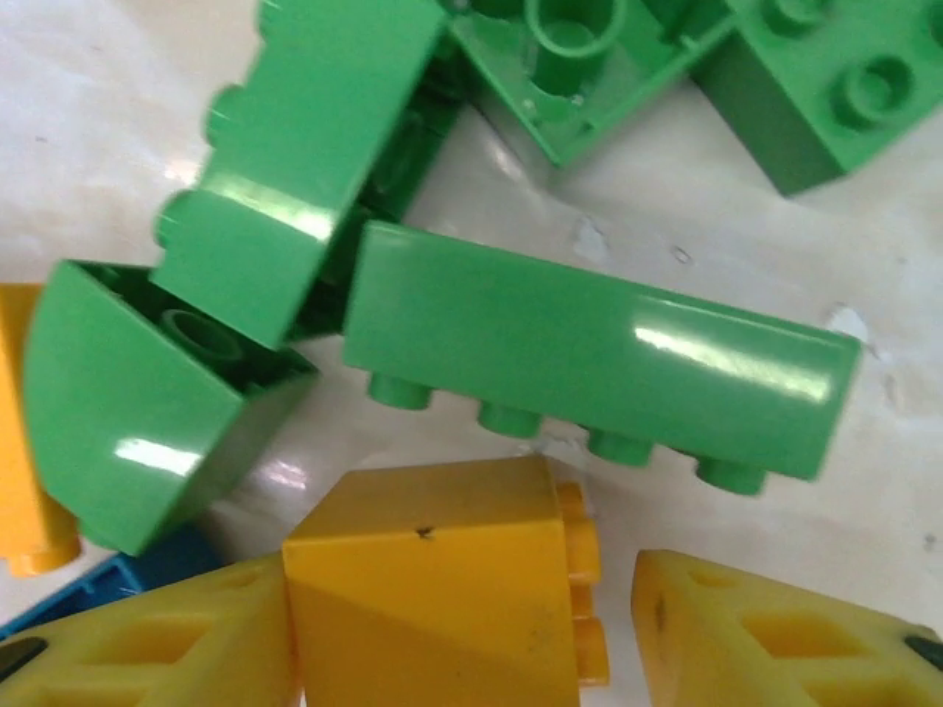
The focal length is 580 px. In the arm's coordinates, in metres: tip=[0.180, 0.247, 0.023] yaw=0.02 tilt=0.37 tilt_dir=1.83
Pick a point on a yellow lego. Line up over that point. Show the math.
Yellow lego: at (439, 581)
Going straight down, the gripper lands at: (475, 578)
Gap right in the image ≈ -0.004 m
Gap up in the image ≈ 0.008 m
Image right, in the arm's axes = (cos(yaw), sin(yaw)) = (cos(0.02), sin(0.02)) = (1.000, 0.020)
Image up, in the arm's axes = (-sin(yaw), cos(yaw)) = (-0.020, 1.000)
Move = gap right × image right + gap up × image up = -0.004 × (1.000, 0.020) + 0.008 × (-0.020, 1.000) = (-0.004, 0.008) m
Target = tip + move = (0.180, 0.247) + (-0.004, 0.008) = (0.176, 0.255) m
Distance to move = √((-0.004)² + 0.008²) = 0.009 m
Lined up to begin with (within 0.02 m)? 0.009 < 0.02, so yes
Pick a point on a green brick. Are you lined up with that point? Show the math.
Green brick: at (650, 367)
Going straight down, the gripper lands at: (475, 578)
Gap right in the image ≈ 0.023 m
Gap up in the image ≈ 0.037 m
Image right, in the arm's axes = (cos(yaw), sin(yaw)) = (cos(0.02), sin(0.02)) = (1.000, 0.020)
Image up, in the arm's axes = (-sin(yaw), cos(yaw)) = (-0.020, 1.000)
Move = gap right × image right + gap up × image up = 0.023 × (1.000, 0.020) + 0.037 × (-0.020, 1.000) = (0.022, 0.037) m
Target = tip + move = (0.180, 0.247) + (0.022, 0.037) = (0.202, 0.284) m
Distance to move = √(0.022² + 0.037²) = 0.043 m
Lined up (within 0.02 m)? 0.043 ≥ 0.02, so no
